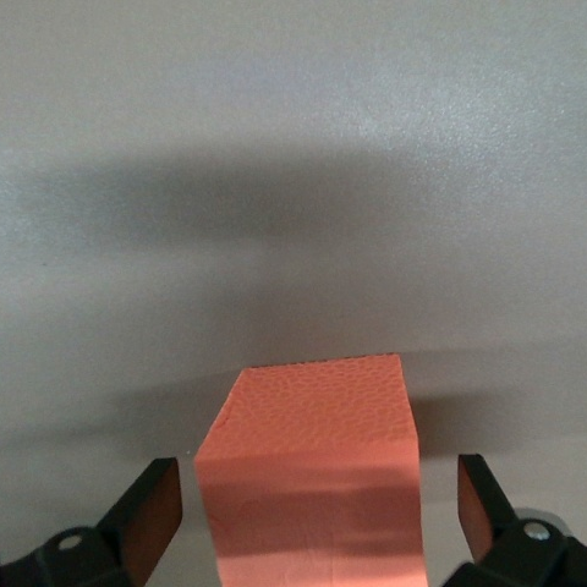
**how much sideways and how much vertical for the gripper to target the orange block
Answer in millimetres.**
Just 0 mm left and 26 mm up.

